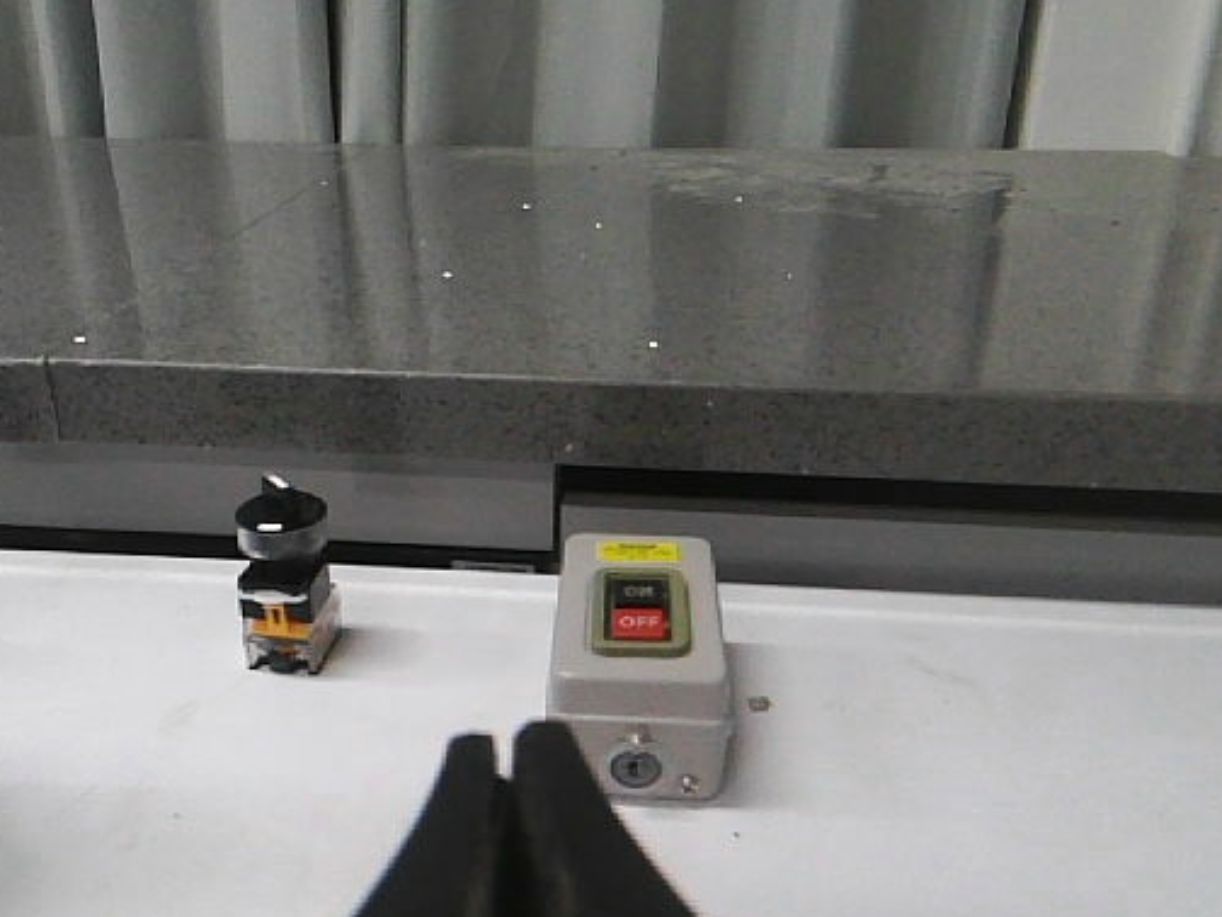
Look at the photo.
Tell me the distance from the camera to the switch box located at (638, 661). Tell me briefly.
I'd say 387 millimeters.

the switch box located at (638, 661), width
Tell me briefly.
Around 55 millimeters across.

